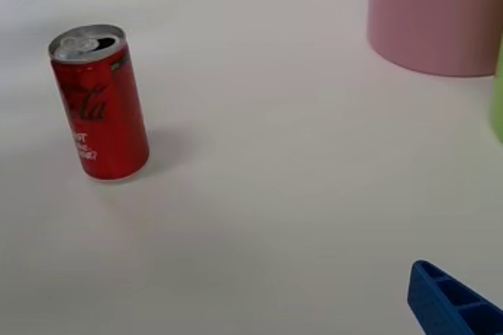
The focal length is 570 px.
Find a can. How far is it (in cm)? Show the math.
Location: (97, 102)
Endpoints: (83, 26), (116, 180)
Apparent span = sqrt((116 - 83)^2 + (180 - 26)^2) = 157 px
True span: about 11.1 cm
Depth = focal length * true span / apparent span = 570 * 11.1 / 157 = 40.3 cm
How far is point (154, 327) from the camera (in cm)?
31.1
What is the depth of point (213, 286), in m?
0.33
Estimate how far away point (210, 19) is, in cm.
62.0
